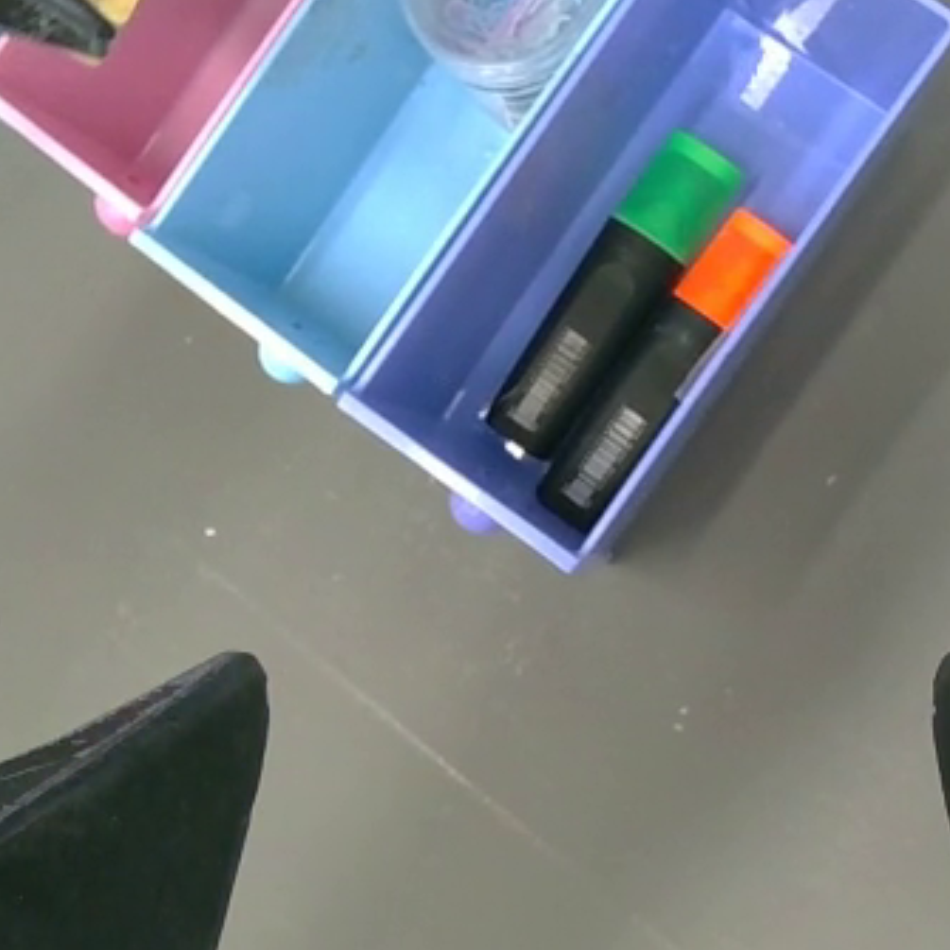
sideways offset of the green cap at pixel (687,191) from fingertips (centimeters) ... 2.3 to the right
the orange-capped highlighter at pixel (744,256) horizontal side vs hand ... right
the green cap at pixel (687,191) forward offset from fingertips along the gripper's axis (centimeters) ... 20.9
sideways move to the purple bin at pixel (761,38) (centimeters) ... 4.7 to the right
